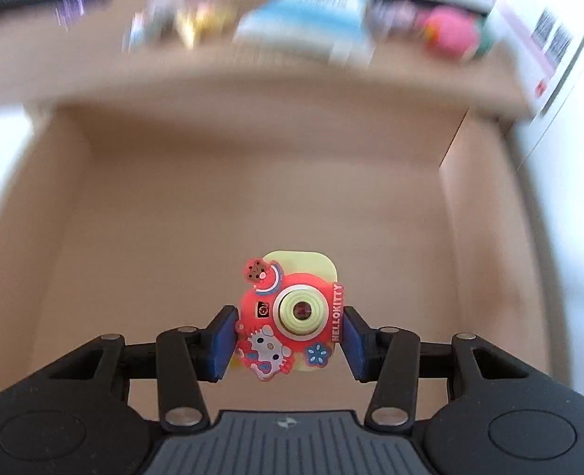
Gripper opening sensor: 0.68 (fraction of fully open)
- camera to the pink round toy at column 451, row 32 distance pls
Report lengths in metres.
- 0.226 m
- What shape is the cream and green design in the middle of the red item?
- Round, with concentric rings
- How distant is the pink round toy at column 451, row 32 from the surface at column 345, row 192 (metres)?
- 0.181 m
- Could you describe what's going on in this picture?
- A black two-fingered gripper is holding a small, colourful item with cartoon decorations in front of a plain beige surface with raised sides. Behind it, at the top of the picture, several blurry colourful items sit on a ledge.
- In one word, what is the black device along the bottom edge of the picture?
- Gripper
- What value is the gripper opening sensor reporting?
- The gripper opening sensor reports 0.68 of fully open.
